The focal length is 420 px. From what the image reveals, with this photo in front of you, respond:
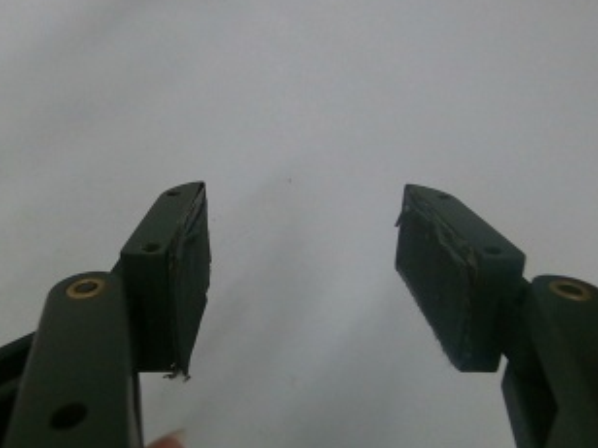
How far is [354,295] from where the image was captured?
0.525ft

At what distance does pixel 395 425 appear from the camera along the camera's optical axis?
5.81 inches

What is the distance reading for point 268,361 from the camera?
14.7 centimetres

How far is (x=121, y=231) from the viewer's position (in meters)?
0.152

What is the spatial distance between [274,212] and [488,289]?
0.321 feet

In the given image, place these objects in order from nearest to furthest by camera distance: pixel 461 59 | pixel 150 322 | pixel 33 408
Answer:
pixel 33 408, pixel 150 322, pixel 461 59

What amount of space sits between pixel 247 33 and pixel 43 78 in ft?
0.290

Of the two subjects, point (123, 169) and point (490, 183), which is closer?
point (123, 169)

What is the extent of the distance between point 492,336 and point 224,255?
0.099 meters

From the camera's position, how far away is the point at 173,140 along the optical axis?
0.167 metres

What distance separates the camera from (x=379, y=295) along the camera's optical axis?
0.161m

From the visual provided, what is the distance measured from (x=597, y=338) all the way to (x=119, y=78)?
178 mm

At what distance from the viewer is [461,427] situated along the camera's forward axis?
0.151m

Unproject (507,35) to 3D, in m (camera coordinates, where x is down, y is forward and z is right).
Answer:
(-0.095, 0.216, 0.105)

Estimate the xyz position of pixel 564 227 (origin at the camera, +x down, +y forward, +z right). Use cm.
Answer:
(0.2, 18.5, 11.3)

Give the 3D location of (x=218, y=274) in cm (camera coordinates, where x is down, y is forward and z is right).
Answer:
(1.8, 15.3, -3.0)

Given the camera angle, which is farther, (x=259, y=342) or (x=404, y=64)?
(x=404, y=64)

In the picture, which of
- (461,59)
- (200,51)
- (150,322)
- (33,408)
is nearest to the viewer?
(33,408)

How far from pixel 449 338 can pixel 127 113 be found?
0.145m

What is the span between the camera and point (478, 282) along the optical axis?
0.259ft

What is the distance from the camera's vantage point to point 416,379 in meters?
0.154

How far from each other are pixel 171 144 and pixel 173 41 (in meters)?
0.051

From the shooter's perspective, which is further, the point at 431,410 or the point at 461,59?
the point at 461,59
